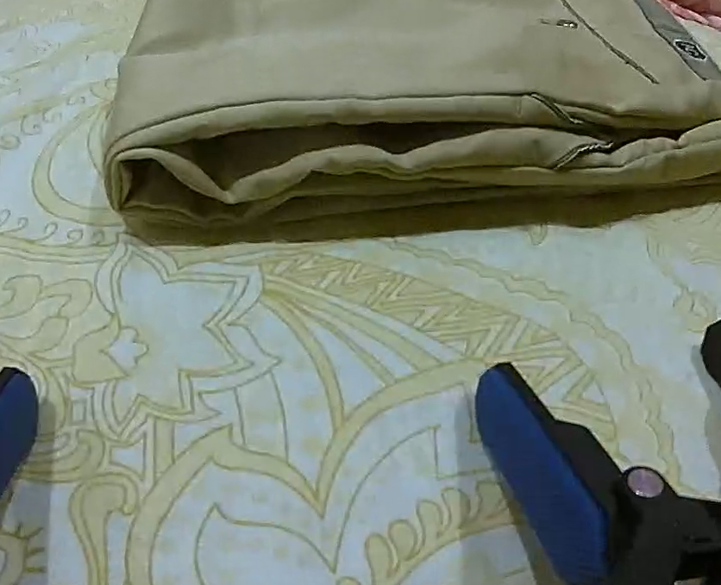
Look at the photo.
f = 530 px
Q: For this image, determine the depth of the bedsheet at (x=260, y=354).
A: About 12.4 centimeters.
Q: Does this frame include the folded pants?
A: Yes.
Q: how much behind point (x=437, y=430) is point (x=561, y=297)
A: About 3.0 centimeters.
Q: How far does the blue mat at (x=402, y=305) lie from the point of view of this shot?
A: No blue mat visible.
